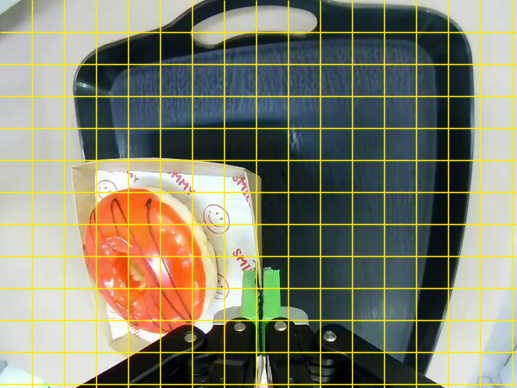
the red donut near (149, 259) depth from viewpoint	0.144 m.
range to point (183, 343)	0.092 m.
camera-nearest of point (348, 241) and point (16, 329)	Point (348, 241).
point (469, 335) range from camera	0.248 m.
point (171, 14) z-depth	0.207 m.
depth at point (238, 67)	0.211 m.
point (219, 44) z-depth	0.206 m.
